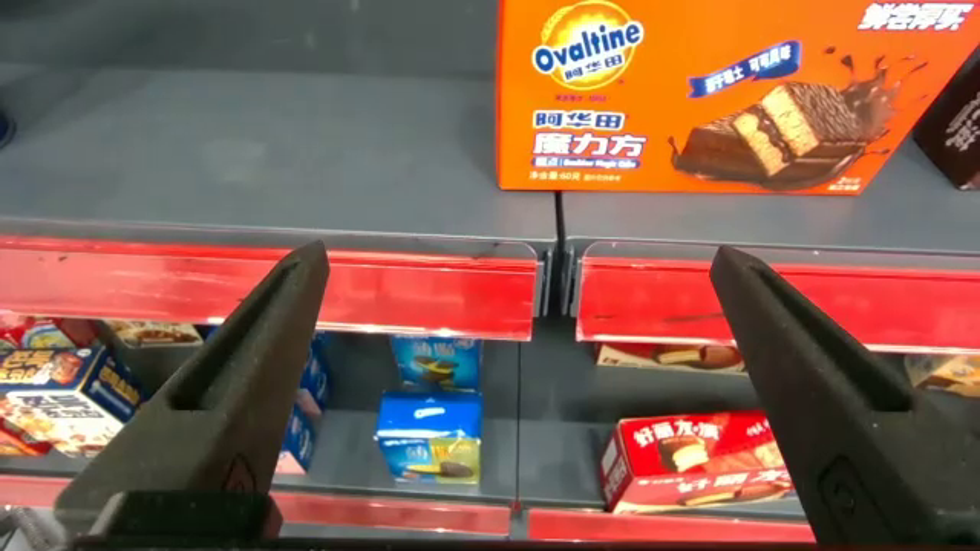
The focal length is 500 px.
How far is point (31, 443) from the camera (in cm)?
54.7
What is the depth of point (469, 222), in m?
0.235
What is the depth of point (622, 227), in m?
0.232
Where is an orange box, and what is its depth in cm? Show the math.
Pixel: (720, 92)
Edge pixels: (496, 97), (937, 97)
Size in the image = 937 − 496 = 441 px
Actual size ≈ 18.0 cm
Depth = focal length × actual size ÷ size in the image = 500 × 18.0 ÷ 441 = 20.4 cm
